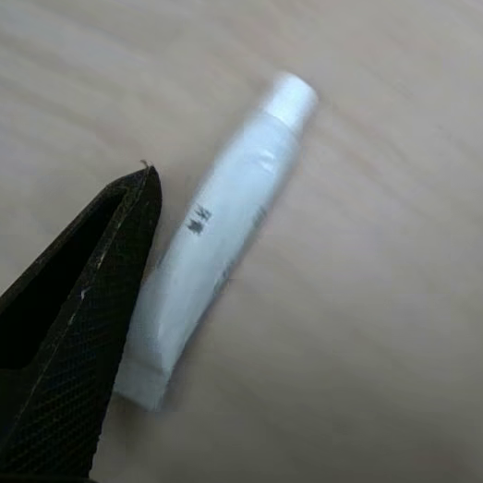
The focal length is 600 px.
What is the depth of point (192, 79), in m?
0.138
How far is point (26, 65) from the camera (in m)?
0.134
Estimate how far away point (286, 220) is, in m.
0.130
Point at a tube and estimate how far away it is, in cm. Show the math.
Location: (222, 230)
Edges: (122, 396), (300, 79)
Apparent size = √((300 - 122)² + (396 - 79)²) = 364 px
Actual size ≈ 7.7 cm
Distance from the camera = focal length × actual size / apparent size = 600 × 7.7 / 364 = 12.7 cm
